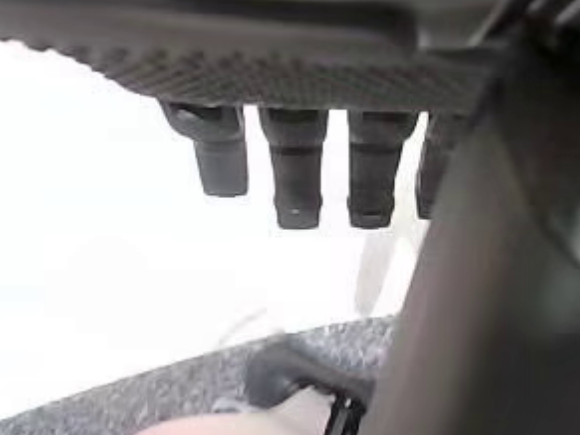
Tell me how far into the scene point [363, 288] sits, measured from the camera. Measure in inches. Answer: 19.8
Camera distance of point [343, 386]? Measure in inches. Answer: 18.1
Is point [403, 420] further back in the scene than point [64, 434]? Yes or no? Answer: No
